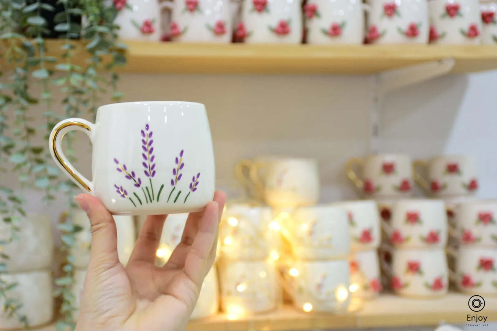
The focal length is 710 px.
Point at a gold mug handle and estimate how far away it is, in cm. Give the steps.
Pixel: (60, 153)
Edges: (66, 119), (81, 189)
Size in pixels = √((81 − 66)² + (189 − 119)²) = 72 px
True size ≈ 5.2 cm
Distance = focal length × true size / size in pixels = 710 × 5.2 / 72 = 51.3 cm
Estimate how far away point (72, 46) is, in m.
0.68
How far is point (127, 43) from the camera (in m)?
0.71
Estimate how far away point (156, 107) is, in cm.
49.6
